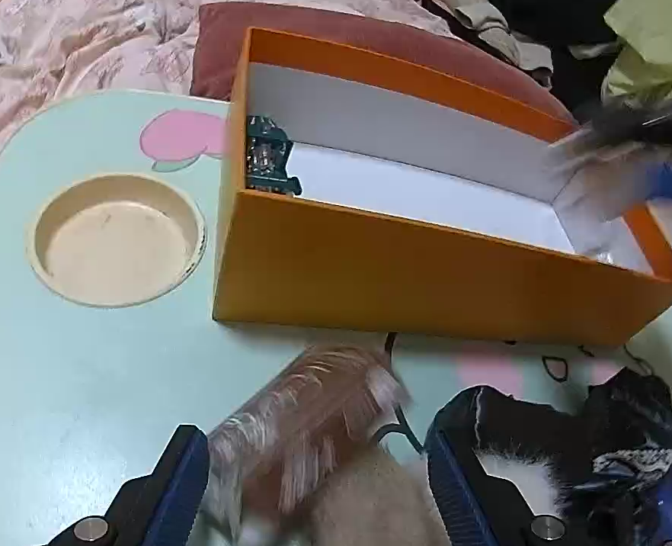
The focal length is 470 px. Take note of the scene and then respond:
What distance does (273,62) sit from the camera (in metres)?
0.22

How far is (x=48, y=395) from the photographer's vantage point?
13.7 centimetres

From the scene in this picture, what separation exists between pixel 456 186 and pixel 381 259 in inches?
5.97

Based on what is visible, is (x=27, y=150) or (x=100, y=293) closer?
(x=100, y=293)

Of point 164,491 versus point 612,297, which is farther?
point 612,297

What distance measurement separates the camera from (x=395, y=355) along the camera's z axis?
0.20 metres

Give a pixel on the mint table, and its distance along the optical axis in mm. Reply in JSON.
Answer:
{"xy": [27, 419], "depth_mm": 128}

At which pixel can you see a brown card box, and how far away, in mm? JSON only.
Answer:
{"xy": [309, 434], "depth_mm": 125}

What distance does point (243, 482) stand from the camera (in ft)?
0.38

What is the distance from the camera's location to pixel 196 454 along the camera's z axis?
0.10 metres

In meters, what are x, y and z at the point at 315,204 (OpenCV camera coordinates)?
(-0.006, -0.021, 0.141)

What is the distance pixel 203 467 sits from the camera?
0.11 m

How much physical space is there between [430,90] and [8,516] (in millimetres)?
274

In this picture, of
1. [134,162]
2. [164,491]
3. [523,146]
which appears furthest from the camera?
[523,146]

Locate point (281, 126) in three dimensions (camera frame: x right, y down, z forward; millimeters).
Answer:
(-29, -81, 249)

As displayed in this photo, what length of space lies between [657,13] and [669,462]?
1049mm

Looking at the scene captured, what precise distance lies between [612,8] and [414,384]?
1121 mm

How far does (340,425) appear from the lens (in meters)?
0.13

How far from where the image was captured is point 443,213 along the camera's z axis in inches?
10.59

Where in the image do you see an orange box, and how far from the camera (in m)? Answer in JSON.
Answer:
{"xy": [416, 274], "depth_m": 0.172}
